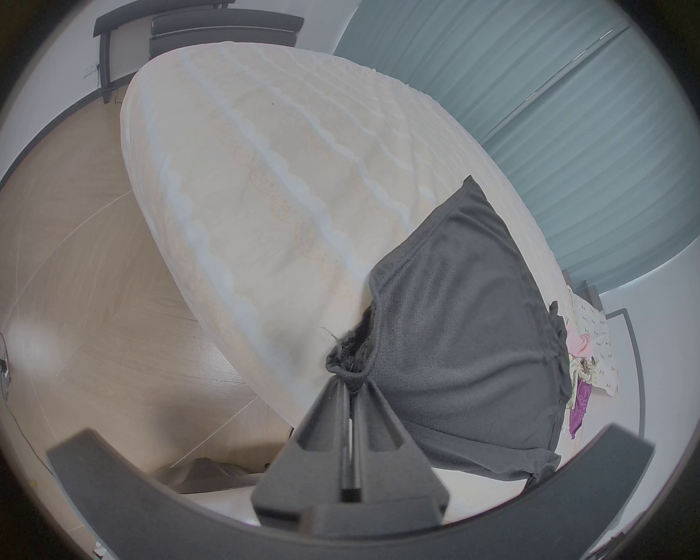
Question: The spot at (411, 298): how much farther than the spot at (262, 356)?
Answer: Approximately 43 mm

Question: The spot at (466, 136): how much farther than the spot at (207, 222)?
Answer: Approximately 571 mm

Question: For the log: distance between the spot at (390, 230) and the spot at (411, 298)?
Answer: Approximately 59 mm

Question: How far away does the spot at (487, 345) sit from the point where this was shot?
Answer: Approximately 161 mm

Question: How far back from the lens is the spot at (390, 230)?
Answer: Approximately 154 mm

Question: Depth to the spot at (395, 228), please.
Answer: Approximately 158 mm

